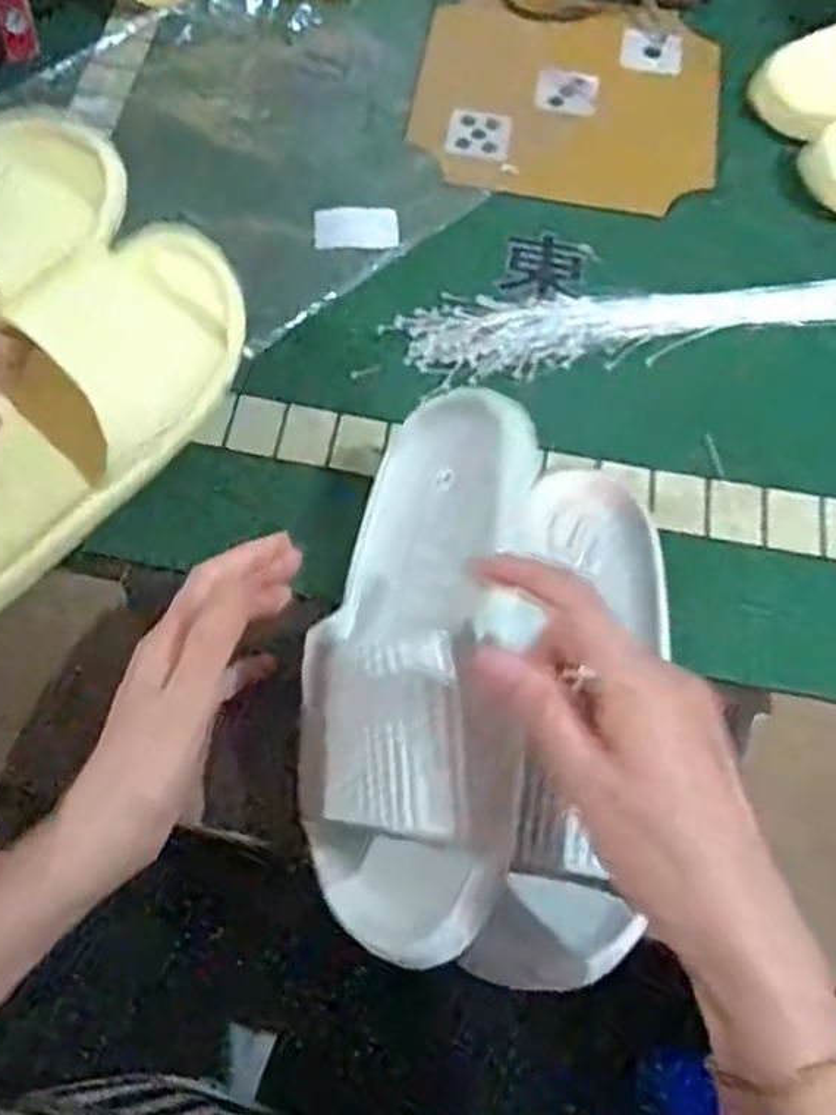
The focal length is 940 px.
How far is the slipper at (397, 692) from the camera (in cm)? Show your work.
Opposite edges: (441, 392), (400, 967)
True span across the view ≈ 25.6 cm
Span in pixels = √((441 − 400)² + (967 − 392)²) = 576 px
Distance from the camera = focal length × true span / span in pixels = 940 × 25.6 / 576 = 41.8 cm
